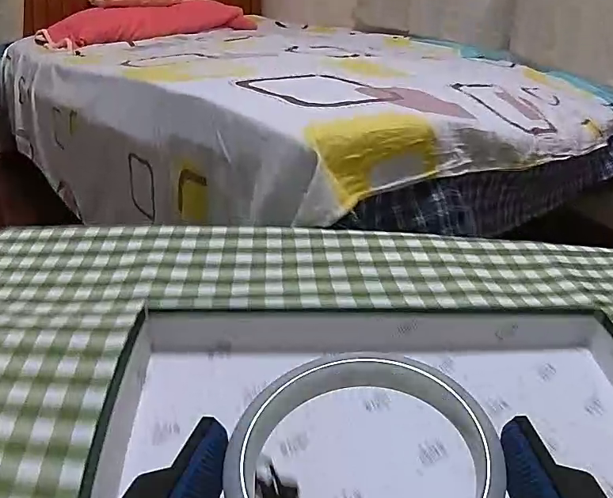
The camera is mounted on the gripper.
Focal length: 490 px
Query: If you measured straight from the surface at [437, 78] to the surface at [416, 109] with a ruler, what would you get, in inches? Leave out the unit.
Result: 17.0
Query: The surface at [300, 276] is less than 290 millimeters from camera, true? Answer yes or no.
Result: No
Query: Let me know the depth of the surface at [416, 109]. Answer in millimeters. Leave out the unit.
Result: 695
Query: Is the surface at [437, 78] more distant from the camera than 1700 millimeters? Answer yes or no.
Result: No
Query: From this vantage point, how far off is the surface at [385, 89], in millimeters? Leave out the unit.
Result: 822
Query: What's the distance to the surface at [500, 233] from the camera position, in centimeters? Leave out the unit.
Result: 92.8
